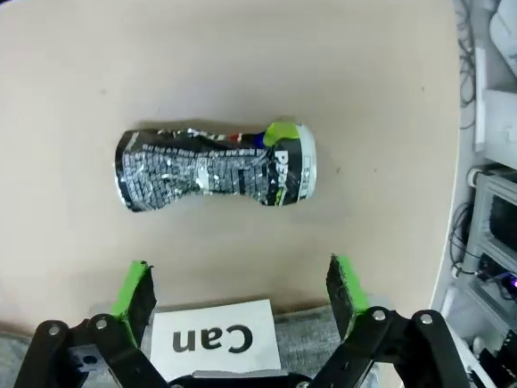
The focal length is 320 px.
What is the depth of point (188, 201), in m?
0.260
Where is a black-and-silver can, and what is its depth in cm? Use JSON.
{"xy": [215, 169], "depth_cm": 20.6}
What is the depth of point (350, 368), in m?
0.074
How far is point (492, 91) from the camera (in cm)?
101.2
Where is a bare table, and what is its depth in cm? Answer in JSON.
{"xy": [54, 94], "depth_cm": 22.9}
